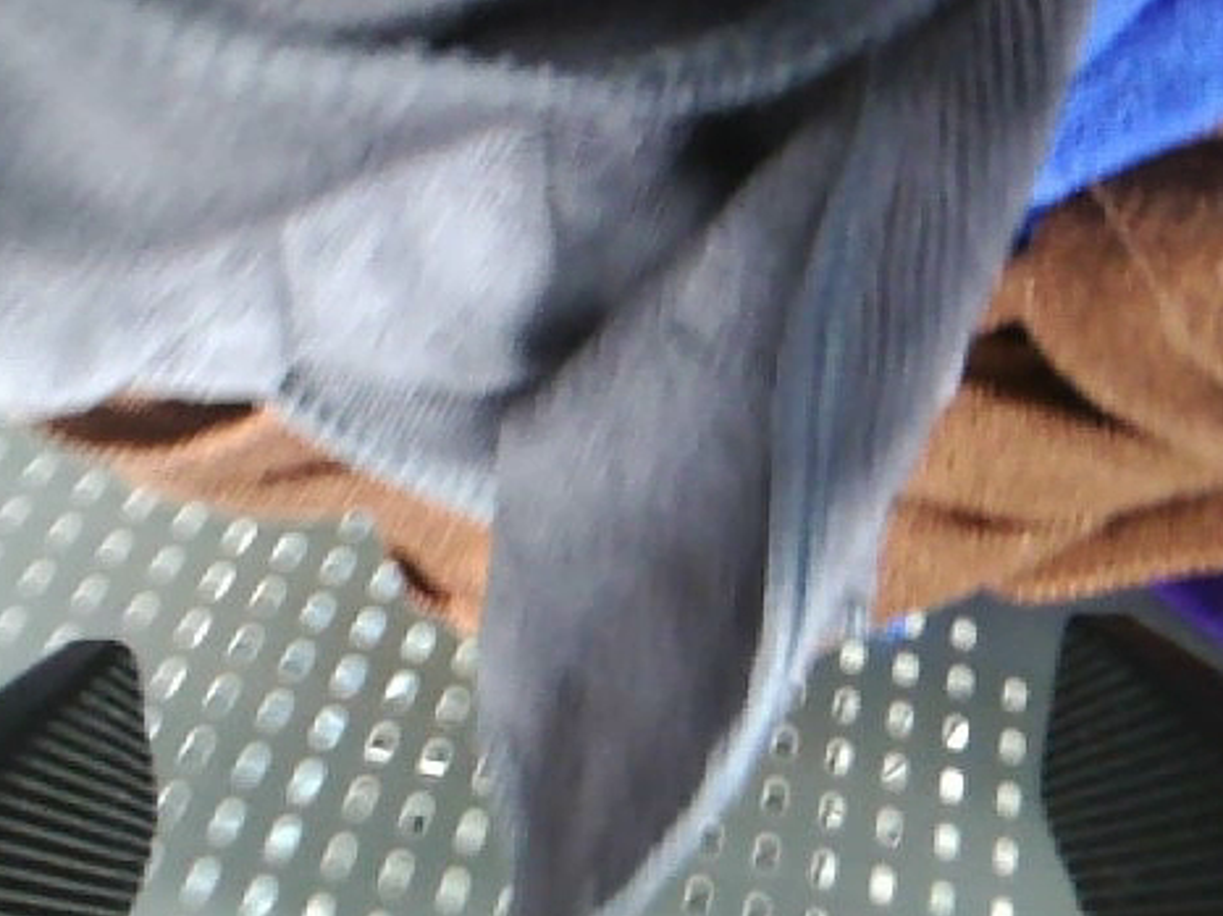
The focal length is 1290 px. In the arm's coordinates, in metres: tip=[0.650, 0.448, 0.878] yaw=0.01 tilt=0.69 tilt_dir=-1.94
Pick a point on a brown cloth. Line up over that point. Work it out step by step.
Brown cloth: at (1198, 397)
Spot straight below the gripper: (716, 315)
Offset right in the image ≈ 0.064 m
Offset up in the image ≈ -0.030 m
Image right, in the arm's axes = (cos(yaw), sin(yaw)) = (cos(0.01), sin(0.01)) = (1.000, 0.010)
Image up, in the arm's axes = (-sin(yaw), cos(yaw)) = (-0.010, 1.000)
Move = offset right * image right + offset up * image up = 0.064 * (1.000, 0.010) + (-0.030) * (-0.010, 1.000) = (0.064, -0.029) m
Goal = tip + move = (0.650, 0.448) + (0.064, -0.029) = (0.714, 0.419) m
Length of the move = sqrt(0.064^2 + (-0.029)^2) = 0.070 m
Lined up before the move (within 0.02 m)? 0.070 >= 0.02, so no
